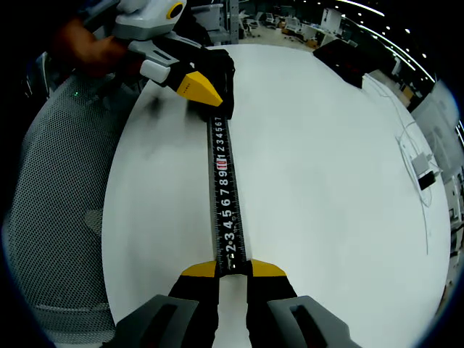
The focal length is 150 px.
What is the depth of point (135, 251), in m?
0.127
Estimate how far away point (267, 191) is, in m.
0.150
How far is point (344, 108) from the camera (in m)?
0.204
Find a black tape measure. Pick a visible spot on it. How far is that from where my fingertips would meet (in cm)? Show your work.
Where the fingertips would meet: at (237, 254), depth ≈ 12.5 cm
Black tape measure: at (230, 257), depth ≈ 10.8 cm
Ahead = object depth − fingertip depth = 10.8 − 12.5 = -1.7 cm
Right of the fingertips ≈ -0.6 cm
Down from the fingertips ≈ -0.6 cm
Total distance = √(ahead² + right² + down²) = √((-1.7)² + (-0.6)² + (-0.6)²) = 1.9 cm
